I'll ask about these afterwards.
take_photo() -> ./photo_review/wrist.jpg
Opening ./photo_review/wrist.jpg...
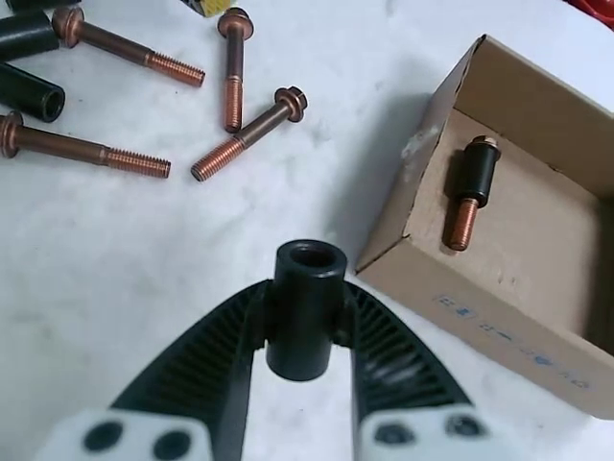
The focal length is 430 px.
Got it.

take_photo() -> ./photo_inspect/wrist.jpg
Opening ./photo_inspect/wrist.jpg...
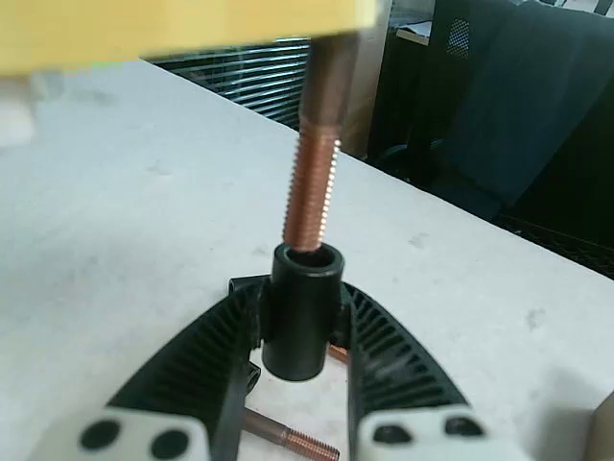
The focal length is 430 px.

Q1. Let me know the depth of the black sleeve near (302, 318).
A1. Approx. 11.8cm

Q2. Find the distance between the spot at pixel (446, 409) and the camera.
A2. Approx. 8.2cm

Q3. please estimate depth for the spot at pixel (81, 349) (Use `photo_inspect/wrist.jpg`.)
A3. Approx. 23.9cm

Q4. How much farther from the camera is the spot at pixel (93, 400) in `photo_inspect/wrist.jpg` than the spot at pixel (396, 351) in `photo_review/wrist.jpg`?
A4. 11.6cm

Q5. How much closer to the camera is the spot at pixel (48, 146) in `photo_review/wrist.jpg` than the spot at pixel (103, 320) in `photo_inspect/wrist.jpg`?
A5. 7.4cm

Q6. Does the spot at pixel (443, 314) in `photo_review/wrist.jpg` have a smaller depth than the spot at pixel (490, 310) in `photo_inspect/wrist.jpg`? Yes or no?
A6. Yes

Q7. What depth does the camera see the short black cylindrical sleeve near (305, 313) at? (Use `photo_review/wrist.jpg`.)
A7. Approx. 11.7cm

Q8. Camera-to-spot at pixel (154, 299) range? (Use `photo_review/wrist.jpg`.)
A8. Approx. 18.2cm

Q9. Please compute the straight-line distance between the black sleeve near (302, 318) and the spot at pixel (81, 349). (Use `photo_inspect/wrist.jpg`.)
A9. Approx. 17.6cm

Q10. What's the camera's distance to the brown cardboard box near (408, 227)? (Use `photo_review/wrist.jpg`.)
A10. Approx. 17.7cm

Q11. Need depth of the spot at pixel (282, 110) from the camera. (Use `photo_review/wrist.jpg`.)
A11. Approx. 22.9cm

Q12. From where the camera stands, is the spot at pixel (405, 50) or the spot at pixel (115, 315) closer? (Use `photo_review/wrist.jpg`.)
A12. The spot at pixel (115, 315)

